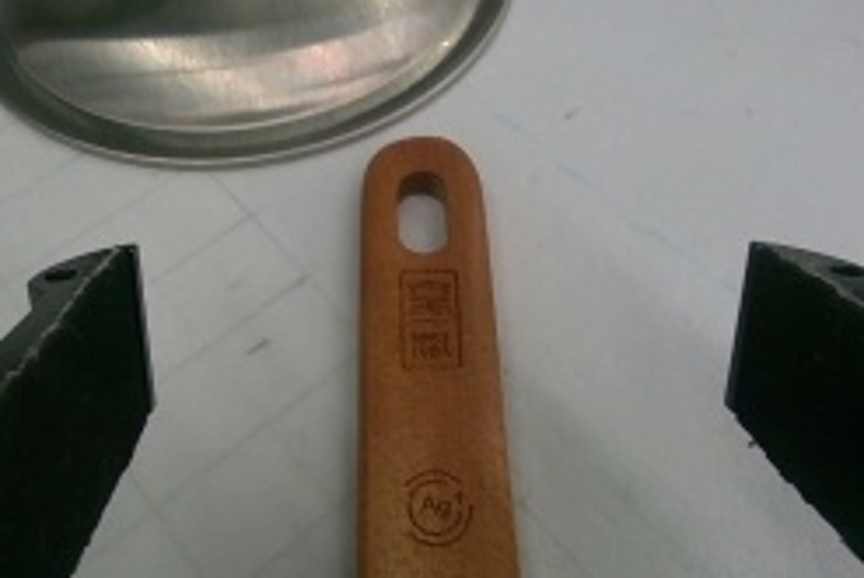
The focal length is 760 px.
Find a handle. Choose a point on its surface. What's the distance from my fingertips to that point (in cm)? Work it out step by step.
Where the fingertips would meet: pixel (419, 303), depth ~ 11.2 cm
Handle: pixel (438, 569), depth ~ 11.4 cm
Forward = object depth - fingertip depth = 11.4 - 11.2 = 0.2 cm
Right of the fingertips ~ 0.3 cm
Down from the fingertips ~ 4.0 cm
Straight-line distance = sqrt(forward**2 + right**2 + down**2) = sqrt(0.2**2 + 0.3**2 + 4.0**2) = 4.0 cm
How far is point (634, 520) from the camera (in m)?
0.123
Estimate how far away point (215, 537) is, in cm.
12.3
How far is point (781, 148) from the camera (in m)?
0.164
